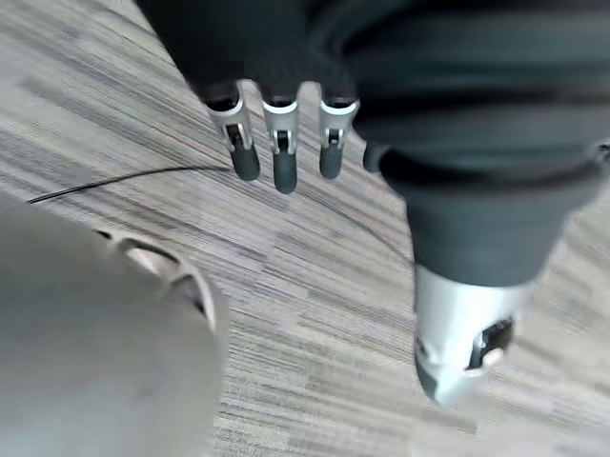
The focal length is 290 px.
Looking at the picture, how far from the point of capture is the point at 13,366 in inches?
3.00

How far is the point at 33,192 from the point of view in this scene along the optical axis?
1.420 ft

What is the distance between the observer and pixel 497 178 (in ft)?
0.19

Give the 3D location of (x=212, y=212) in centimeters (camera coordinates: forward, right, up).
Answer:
(51.9, -18.5, 4.2)

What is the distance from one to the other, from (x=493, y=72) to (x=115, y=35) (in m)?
0.67

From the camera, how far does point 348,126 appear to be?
0.474ft

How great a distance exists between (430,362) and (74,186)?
1.814 feet

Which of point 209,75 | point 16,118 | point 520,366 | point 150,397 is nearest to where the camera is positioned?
point 209,75

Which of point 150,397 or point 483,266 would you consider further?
point 150,397

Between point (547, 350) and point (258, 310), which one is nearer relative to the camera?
point (258, 310)

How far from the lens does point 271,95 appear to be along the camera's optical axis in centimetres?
12.0

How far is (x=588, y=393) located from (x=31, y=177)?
1.40 m

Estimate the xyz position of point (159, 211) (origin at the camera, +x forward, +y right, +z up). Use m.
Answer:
(0.491, -0.264, 0.042)

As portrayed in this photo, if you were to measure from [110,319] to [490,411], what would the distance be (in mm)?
862

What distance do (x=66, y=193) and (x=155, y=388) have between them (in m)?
0.48

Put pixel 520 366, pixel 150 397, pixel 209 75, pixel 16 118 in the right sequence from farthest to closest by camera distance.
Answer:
pixel 520 366 > pixel 16 118 > pixel 150 397 > pixel 209 75

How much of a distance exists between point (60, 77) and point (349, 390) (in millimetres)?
751

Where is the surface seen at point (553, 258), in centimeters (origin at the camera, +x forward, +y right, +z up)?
(84.6, 70.3, -6.6)

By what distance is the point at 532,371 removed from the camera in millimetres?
757

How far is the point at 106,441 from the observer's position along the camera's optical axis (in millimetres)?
91

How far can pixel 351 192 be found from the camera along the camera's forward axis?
2.081ft

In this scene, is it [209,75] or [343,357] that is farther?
[343,357]

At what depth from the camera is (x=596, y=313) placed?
886 millimetres
